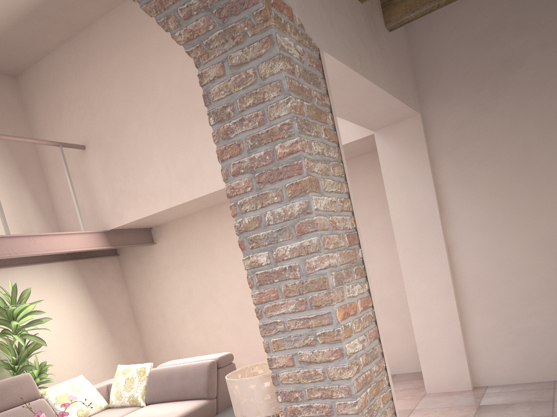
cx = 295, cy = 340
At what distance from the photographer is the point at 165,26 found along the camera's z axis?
6.27 ft

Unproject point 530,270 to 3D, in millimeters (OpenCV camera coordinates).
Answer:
(1793, -533, 3755)

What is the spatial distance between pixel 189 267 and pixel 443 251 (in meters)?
3.34

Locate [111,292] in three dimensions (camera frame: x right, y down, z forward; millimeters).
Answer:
(-2424, -630, 6515)

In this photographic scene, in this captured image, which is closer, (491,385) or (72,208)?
(491,385)

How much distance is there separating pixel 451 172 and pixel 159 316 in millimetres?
4189

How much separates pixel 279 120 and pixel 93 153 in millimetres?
4392

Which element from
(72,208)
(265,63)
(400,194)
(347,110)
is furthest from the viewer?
(72,208)

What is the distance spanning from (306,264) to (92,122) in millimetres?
4612

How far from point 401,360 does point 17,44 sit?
17.2ft

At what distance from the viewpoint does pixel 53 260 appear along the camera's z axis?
229 inches

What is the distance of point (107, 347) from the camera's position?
6350 millimetres

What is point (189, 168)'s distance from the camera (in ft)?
16.4

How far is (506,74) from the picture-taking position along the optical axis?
11.6ft

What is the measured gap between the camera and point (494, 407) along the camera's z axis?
359 cm

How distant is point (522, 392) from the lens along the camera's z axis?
3.76 m

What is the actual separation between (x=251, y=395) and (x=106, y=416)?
8.57 ft

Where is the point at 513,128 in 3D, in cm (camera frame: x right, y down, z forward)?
(159, -154, 360)

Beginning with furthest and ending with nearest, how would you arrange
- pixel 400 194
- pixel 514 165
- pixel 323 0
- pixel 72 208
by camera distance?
pixel 72 208
pixel 400 194
pixel 514 165
pixel 323 0

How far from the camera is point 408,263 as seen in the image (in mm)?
4099

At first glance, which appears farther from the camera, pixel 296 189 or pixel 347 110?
pixel 347 110

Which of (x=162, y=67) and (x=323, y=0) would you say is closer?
(x=323, y=0)

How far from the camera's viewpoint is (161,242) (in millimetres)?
6269
